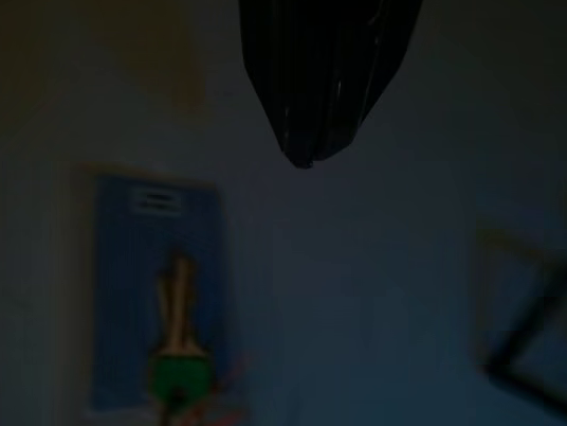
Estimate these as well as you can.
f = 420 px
Which of these two is further from the camera: the surface at (181, 249), the surface at (298, 132)?
The surface at (181, 249).
Which of these two is further from the camera: the surface at (168, 264), the surface at (271, 13)?
The surface at (168, 264).
Which of these two is further from the camera: the surface at (340, 86), the surface at (156, 171)?
The surface at (156, 171).
Depth estimate for the surface at (166, 219), please.
~0.171 metres.
